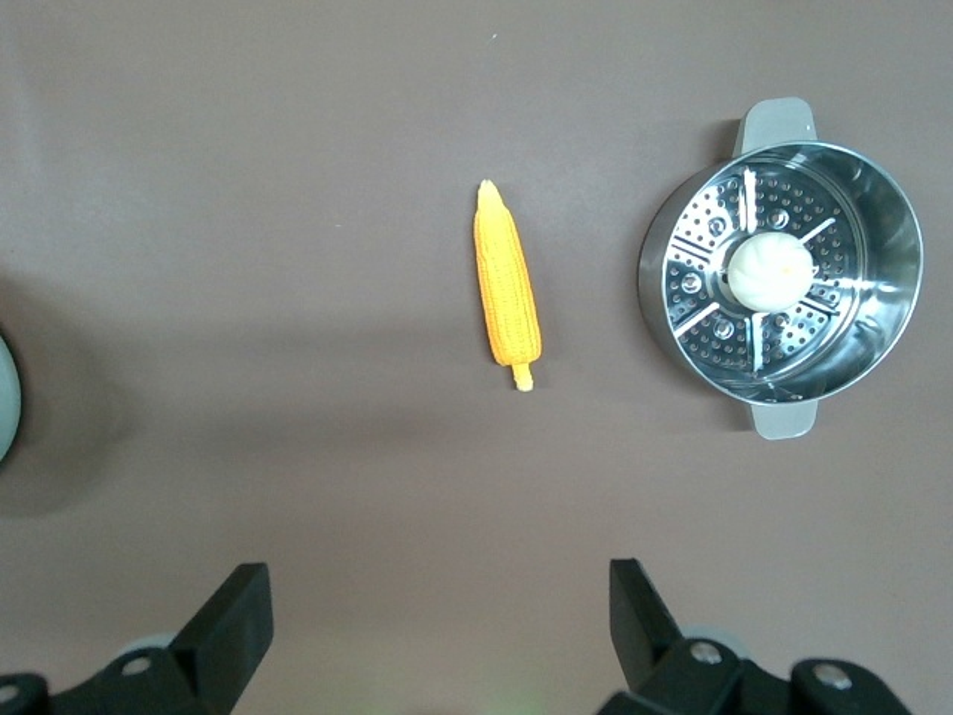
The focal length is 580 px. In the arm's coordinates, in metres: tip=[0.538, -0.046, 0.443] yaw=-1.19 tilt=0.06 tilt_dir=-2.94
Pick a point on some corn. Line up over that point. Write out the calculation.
Corn: at (508, 304)
Spot straight below the gripper: (469, 344)
Error right in the image ≈ 0.037 m
Error up in the image ≈ 0.043 m
Image right, in the arm's axes = (cos(yaw), sin(yaw)) = (cos(-1.19), sin(-1.19)) = (0.372, -0.928)
Image up, in the arm's axes = (-sin(yaw), cos(yaw)) = (0.928, 0.372)
Move = error right · image right + error up · image up = 0.037 · (0.372, -0.928) + 0.043 · (0.928, 0.372) = (0.054, -0.018) m
Goal = tip + move = (0.538, -0.046) + (0.054, -0.018) = (0.592, -0.064) m
Length of the move = √(0.054² + (-0.018)²) = 0.057 m
Lined up before moving (within 0.02 m)? 0.057 ≥ 0.02, so no
